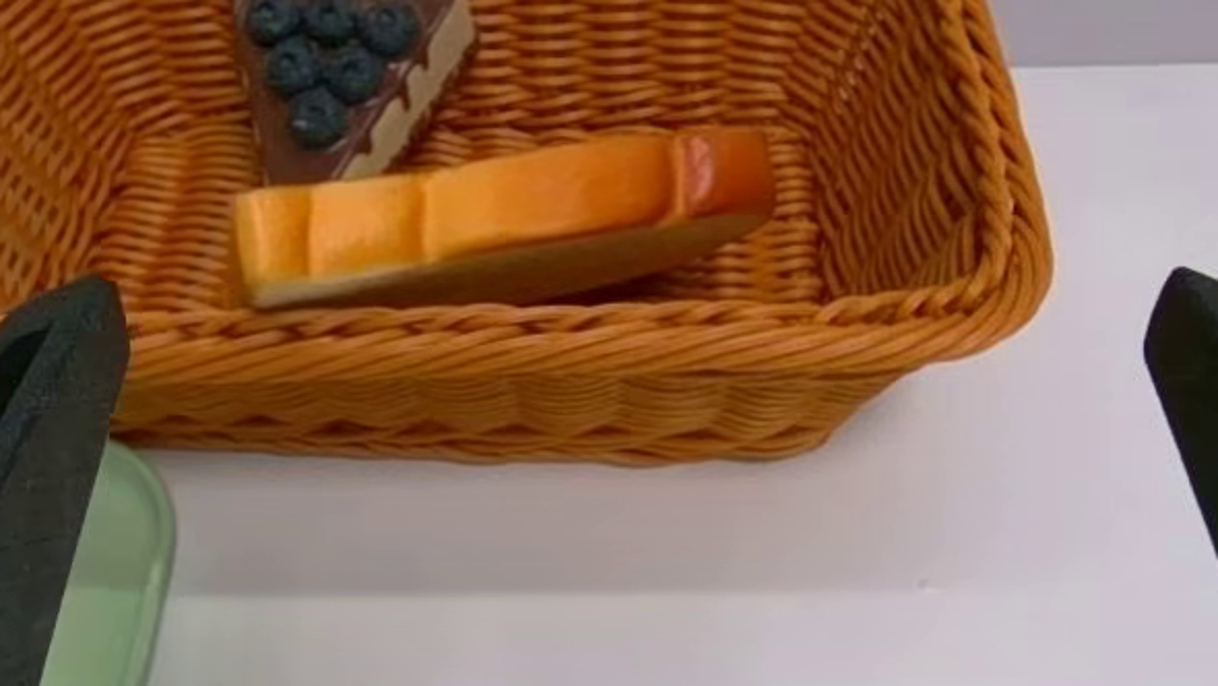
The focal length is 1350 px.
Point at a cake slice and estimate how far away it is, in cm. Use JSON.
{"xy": [354, 29], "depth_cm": 37.7}
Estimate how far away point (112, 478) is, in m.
0.37
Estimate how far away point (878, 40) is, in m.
0.39
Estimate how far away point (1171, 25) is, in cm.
45.9
